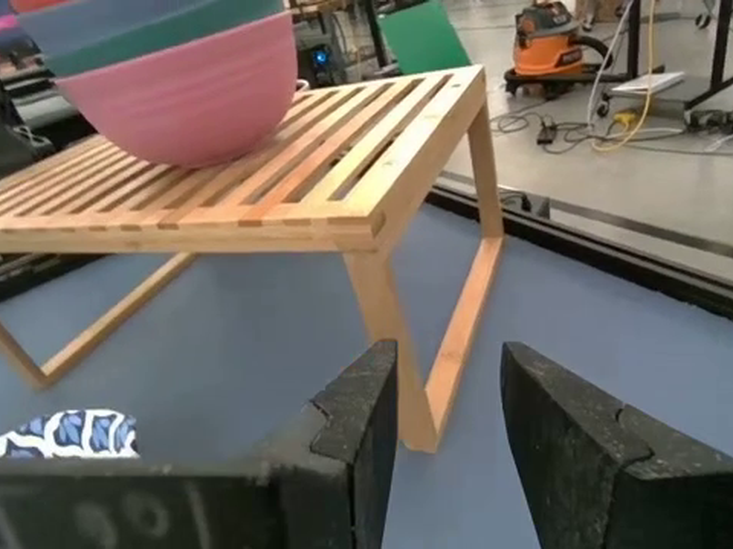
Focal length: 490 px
* **the red bowl @ column 187, row 104 est. width (metres):** 0.074
* **viewer distance to the green bowl @ column 64, row 66 (metres):** 0.268
* **estimated 3D distance, the green bowl @ column 64, row 66 to the red bowl @ column 187, row 104 (metres):** 0.068
* **longest side of the red bowl @ column 187, row 104 (metres):** 0.122
